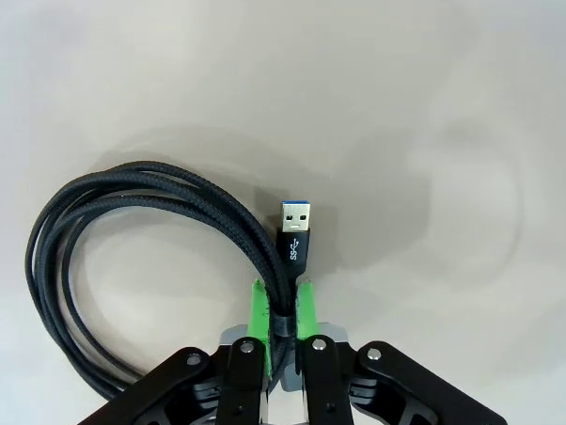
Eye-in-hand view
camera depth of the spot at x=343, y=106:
143 mm
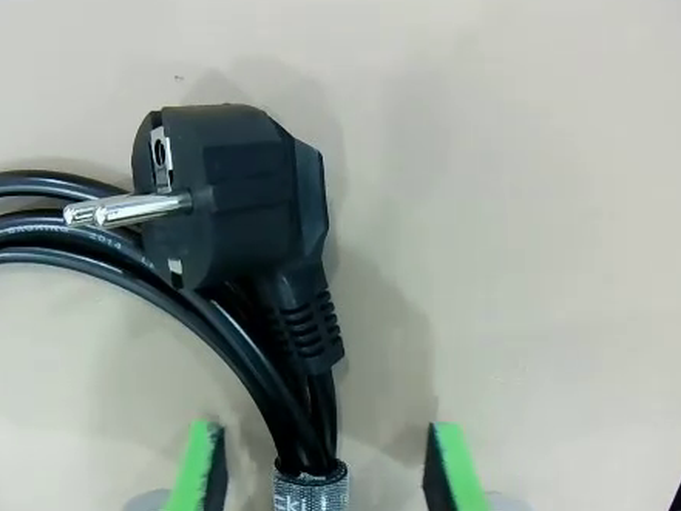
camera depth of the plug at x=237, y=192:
102 mm
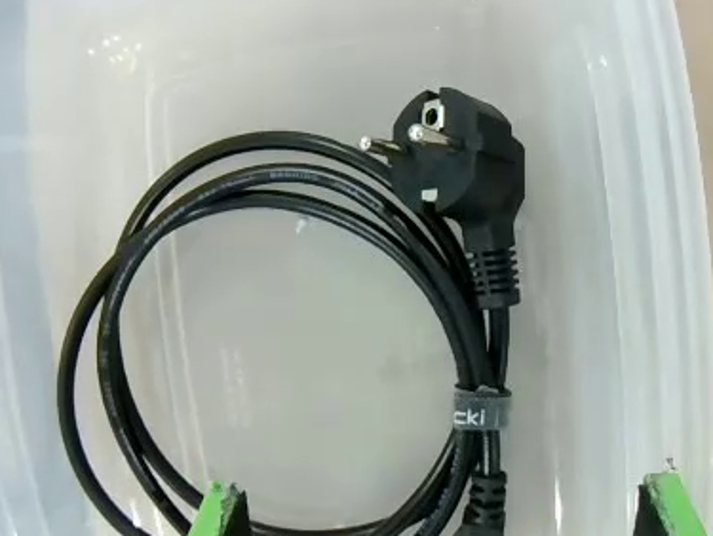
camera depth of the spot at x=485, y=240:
205 mm
